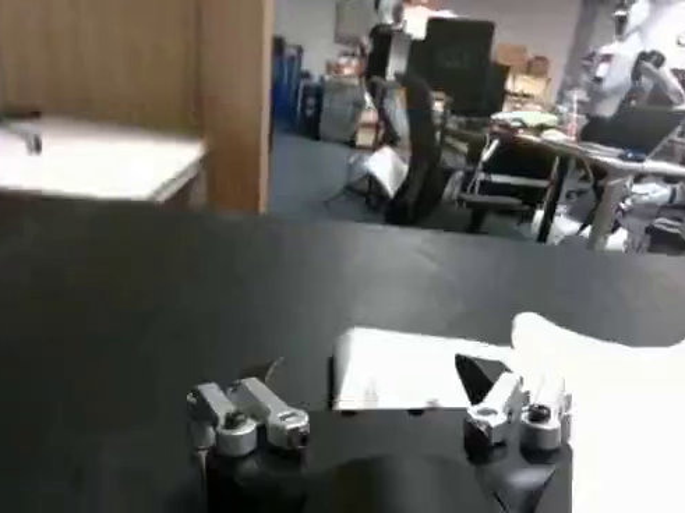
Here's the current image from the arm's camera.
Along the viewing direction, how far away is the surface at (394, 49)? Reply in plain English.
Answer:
Estimated at 314.1cm.
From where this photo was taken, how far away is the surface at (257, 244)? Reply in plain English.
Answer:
Roughly 48.6cm from the viewpoint.
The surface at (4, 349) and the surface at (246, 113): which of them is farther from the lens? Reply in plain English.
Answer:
The more distant is the surface at (246, 113).
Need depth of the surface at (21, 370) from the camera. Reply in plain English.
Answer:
27.0cm, roughly.
